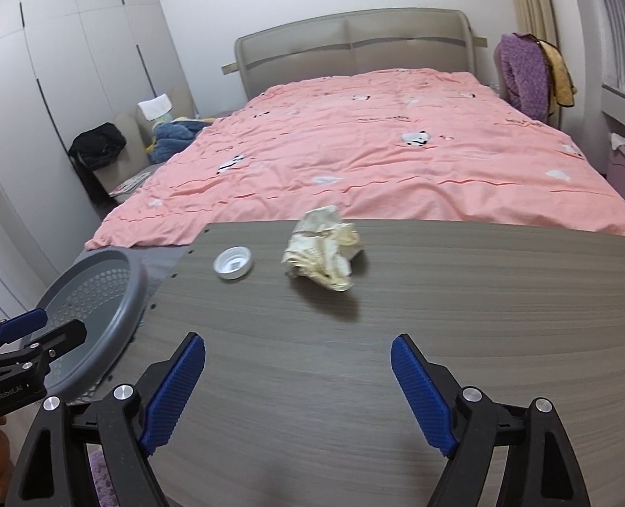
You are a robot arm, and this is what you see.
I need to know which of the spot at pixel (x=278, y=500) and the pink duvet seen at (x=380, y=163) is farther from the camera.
The pink duvet seen at (x=380, y=163)
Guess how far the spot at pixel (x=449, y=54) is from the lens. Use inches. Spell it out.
Fifty-eight inches
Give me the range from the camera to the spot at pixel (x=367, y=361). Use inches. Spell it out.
Seven inches
